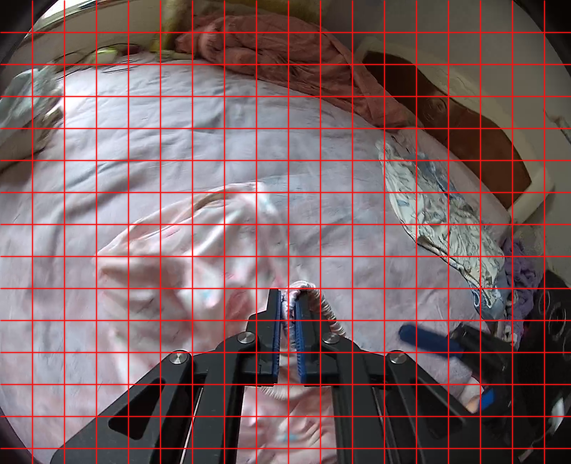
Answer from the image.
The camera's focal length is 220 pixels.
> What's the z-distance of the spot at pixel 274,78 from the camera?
63.7cm
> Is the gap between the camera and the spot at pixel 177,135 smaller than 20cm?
No
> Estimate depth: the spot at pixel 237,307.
15.2cm
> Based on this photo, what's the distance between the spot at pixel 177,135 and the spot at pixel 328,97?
62.7cm
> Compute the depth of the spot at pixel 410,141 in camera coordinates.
67.7cm
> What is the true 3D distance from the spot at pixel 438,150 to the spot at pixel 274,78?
67.6cm
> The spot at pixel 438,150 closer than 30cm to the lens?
No
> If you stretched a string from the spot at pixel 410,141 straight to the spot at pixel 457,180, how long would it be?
23.1cm
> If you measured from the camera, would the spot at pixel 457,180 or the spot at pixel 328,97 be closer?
The spot at pixel 457,180
